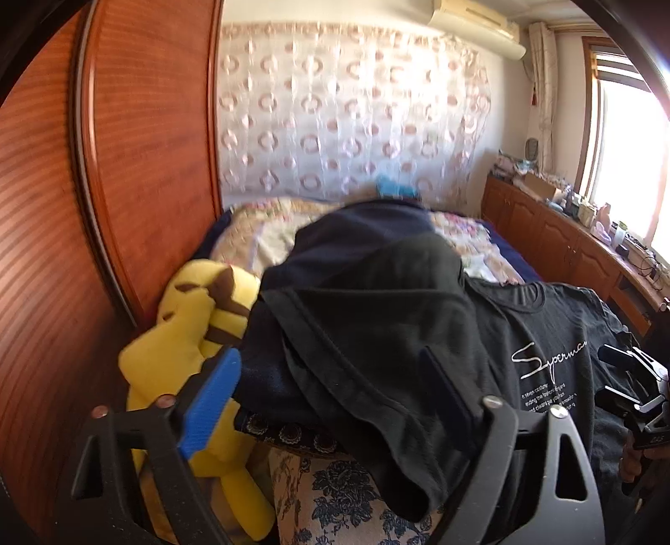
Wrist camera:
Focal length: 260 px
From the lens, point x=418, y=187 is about 193 centimeters away.
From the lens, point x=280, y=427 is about 15 centimeters away.
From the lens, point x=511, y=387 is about 21 centimeters away.
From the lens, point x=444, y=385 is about 8 centimeters away.
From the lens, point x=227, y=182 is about 185 centimeters away.
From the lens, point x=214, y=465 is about 25 centimeters away.
